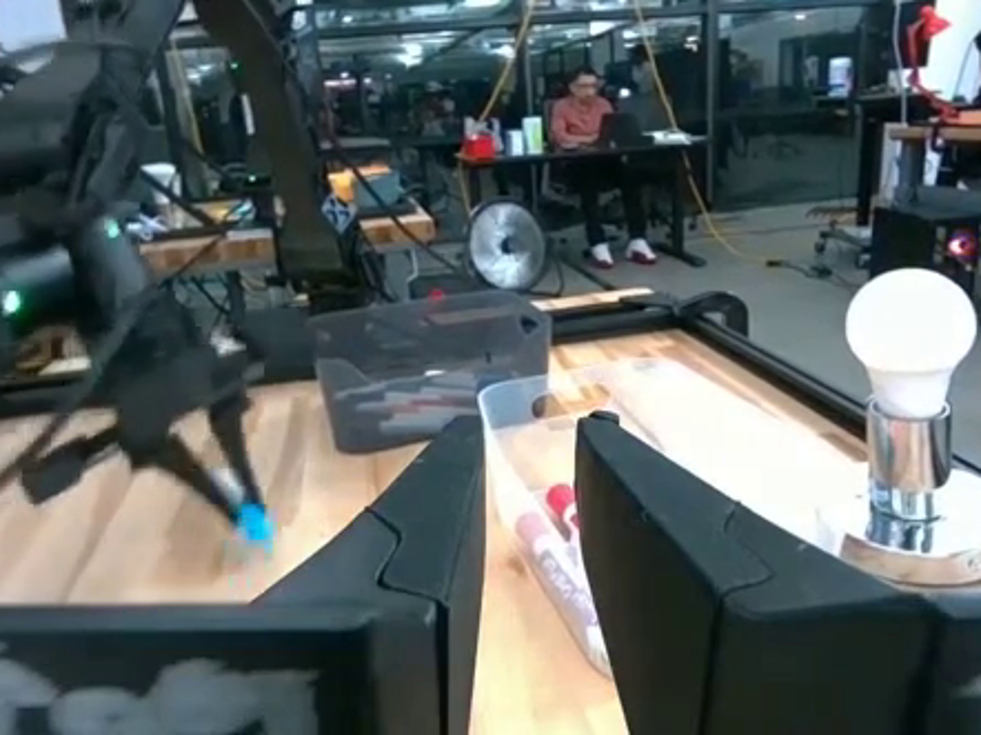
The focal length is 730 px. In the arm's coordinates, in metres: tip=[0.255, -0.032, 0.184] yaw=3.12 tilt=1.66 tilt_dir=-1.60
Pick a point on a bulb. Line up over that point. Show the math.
Bulb: pixel (911, 336)
Where the gripper would land: below the picture
Gap right in the picture ≈ 0.199 m
Gap up in the picture ≈ 0.241 m
Picture right, in the arm's axes = (cos(yaw), sin(yaw)) = (cos(3.12), sin(3.12)) = (-1.000, 0.022)
Picture up, in the arm's axes = (-sin(yaw), cos(yaw)) = (-0.022, -1.000)
Move = gap right * picture right + gap up * picture up = 0.199 * (-1.000, 0.022) + 0.241 * (-0.022, -1.000) = (-0.204, -0.237) m
Target = tip + move = (0.255, -0.032) + (-0.204, -0.237) = (0.051, -0.269) m
Distance to move = sqrt((-0.204)^2 + (-0.237)^2) = 0.313 m
Lined up before the move (within 0.02 m)? 0.313 >= 0.02, so no
